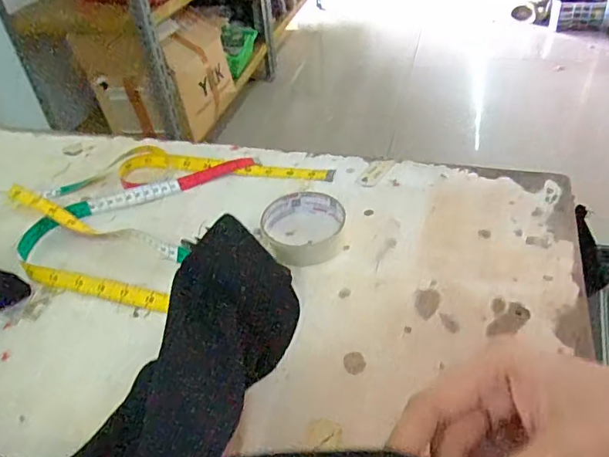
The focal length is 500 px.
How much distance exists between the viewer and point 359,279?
1.453ft

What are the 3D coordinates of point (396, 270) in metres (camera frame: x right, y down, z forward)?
(0.082, 0.037, 0.448)

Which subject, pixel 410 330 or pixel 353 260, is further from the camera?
pixel 353 260

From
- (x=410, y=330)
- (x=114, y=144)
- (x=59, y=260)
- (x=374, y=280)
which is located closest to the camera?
(x=410, y=330)

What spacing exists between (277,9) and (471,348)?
2373mm

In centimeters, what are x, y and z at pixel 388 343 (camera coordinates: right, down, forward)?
(6.6, 8.9, 39.3)

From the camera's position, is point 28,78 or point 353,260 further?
point 28,78

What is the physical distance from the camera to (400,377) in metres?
0.369

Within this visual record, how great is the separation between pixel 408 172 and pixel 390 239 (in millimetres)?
104

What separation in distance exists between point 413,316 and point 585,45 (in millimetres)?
2476

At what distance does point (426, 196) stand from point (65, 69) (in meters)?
1.463

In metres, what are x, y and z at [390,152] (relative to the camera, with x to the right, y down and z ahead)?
(0.442, -0.389, 2.577)

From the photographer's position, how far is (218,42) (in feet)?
6.195

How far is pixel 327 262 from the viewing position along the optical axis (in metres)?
0.464

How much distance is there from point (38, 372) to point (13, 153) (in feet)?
1.245

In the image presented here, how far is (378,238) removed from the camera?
48.1 centimetres

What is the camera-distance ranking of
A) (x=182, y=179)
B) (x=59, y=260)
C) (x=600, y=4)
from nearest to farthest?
(x=59, y=260) < (x=182, y=179) < (x=600, y=4)

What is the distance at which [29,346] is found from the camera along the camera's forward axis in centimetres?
42.5

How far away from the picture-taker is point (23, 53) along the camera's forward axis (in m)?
1.569

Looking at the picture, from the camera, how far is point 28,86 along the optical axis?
1634 mm

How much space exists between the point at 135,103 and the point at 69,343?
1.356 meters

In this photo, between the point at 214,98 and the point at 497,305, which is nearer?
the point at 497,305

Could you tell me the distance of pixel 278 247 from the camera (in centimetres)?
45.8
